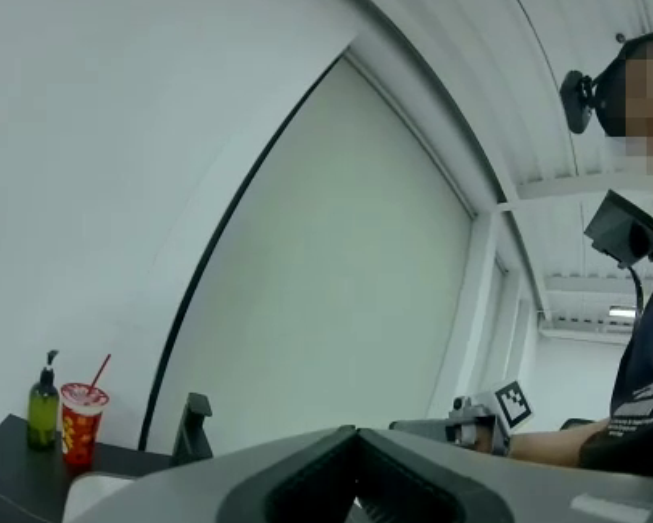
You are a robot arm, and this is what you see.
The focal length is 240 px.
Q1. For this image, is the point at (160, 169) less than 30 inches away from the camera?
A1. yes

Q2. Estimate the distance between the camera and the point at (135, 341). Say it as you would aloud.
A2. eighteen inches

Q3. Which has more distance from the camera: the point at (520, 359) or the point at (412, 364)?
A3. the point at (520, 359)

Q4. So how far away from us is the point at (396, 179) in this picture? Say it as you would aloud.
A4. forty-eight inches

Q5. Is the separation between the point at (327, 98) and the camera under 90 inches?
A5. yes

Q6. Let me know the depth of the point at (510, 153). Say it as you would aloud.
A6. fifty-five inches

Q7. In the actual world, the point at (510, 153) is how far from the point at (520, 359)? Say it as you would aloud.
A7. eighty-three inches

